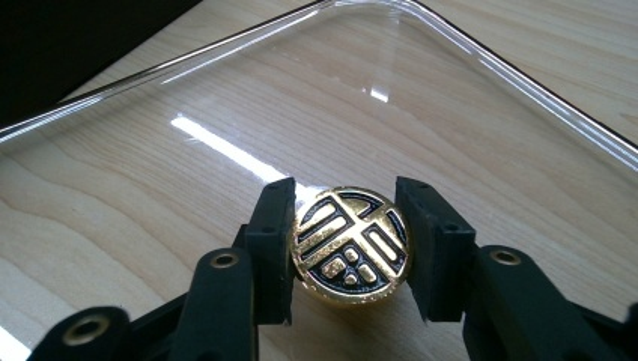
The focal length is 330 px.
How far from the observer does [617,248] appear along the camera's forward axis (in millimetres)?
122

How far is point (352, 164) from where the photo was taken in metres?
0.140

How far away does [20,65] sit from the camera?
137 millimetres

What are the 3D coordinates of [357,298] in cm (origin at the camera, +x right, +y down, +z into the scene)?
(0.9, 2.7, 7.4)

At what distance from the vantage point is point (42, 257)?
0.383 feet

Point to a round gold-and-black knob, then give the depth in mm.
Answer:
(349, 245), 81 mm

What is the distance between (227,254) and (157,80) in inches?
5.22

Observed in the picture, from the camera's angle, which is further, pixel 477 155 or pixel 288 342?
pixel 477 155

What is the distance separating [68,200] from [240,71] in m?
0.096

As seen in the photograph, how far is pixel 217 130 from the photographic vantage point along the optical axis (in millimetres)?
148

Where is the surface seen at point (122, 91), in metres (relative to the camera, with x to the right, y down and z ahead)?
(-0.096, -0.044, 0.160)

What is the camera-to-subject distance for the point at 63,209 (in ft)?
0.415

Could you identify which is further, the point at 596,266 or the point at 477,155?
the point at 477,155

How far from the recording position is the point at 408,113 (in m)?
0.155

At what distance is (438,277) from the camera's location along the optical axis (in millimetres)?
70

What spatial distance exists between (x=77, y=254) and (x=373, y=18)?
187 mm

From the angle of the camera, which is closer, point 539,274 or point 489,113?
point 539,274

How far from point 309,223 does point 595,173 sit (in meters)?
0.134

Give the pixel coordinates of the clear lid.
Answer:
[452,136]
